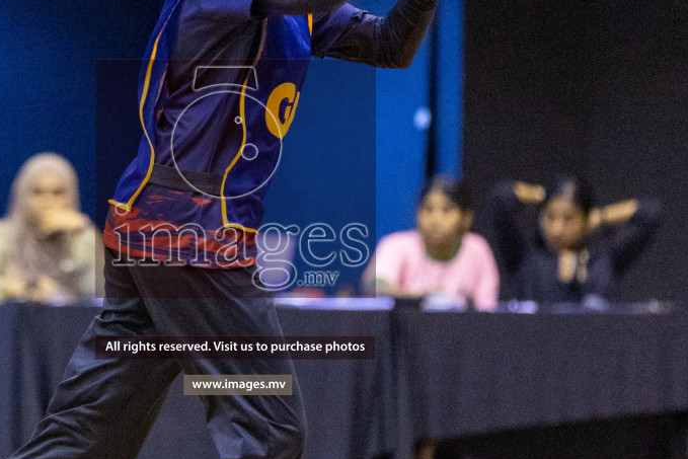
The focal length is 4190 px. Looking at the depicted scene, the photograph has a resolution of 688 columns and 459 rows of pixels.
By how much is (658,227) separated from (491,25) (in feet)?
10.5

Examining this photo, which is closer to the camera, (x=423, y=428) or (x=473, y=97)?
(x=423, y=428)

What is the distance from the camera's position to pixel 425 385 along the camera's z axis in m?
16.7

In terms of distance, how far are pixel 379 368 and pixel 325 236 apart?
432cm

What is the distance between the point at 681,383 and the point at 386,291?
5.05ft

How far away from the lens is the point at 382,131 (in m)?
22.7

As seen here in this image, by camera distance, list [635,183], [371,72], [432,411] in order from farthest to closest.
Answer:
[635,183] > [432,411] > [371,72]

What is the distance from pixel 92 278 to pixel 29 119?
24.0 ft

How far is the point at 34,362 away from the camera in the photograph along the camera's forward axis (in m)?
15.7

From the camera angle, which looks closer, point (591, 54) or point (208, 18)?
point (208, 18)

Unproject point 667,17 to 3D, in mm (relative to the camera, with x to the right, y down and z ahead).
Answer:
(1714, -1123, 22255)

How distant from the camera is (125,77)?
395 inches

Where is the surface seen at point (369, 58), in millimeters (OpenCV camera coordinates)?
(48, -323, 7890)

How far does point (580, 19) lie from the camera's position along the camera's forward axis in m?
22.4

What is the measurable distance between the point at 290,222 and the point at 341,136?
699 mm

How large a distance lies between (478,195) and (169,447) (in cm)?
628

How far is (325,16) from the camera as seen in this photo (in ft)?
26.0

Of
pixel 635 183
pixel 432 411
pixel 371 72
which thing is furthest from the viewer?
pixel 635 183

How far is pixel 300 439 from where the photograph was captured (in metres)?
7.66

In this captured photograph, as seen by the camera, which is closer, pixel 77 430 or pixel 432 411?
pixel 77 430

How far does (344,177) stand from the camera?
12629mm

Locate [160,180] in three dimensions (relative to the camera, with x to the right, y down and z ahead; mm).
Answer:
(-337, -89, 7689)

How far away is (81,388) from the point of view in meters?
7.83
